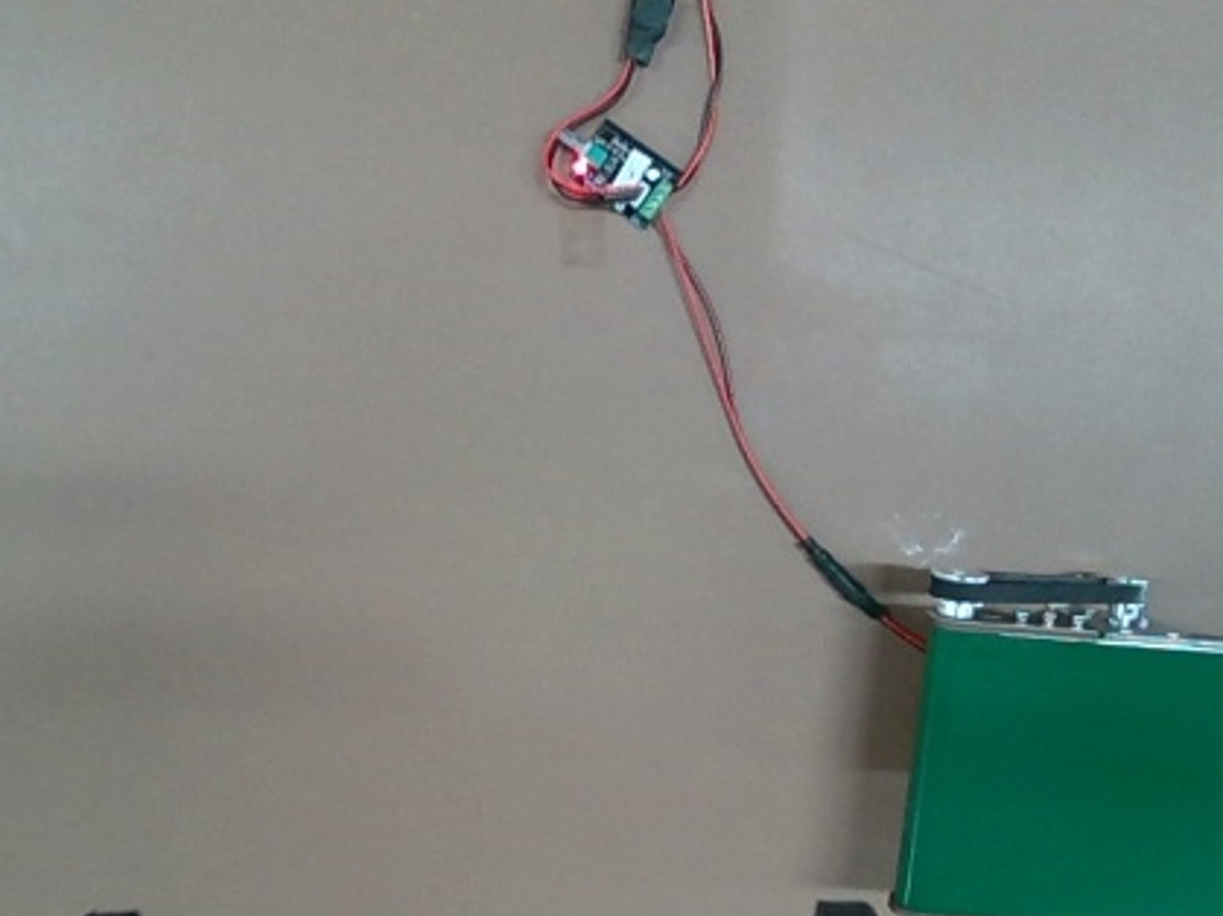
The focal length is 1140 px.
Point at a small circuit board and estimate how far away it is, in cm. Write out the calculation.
Position in the image: (617, 158)
Edges: (584, 145), (664, 203)
Span in pixels = √((664 − 584)² + (203 − 145)²) = 99 px
Physical span ≈ 5.1 cm
Depth = focal length × physical span ÷ span in pixels = 1140 × 5.1 ÷ 99 = 58.7 cm
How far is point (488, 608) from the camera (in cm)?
62.1
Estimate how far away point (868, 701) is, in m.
0.632
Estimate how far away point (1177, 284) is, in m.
0.602
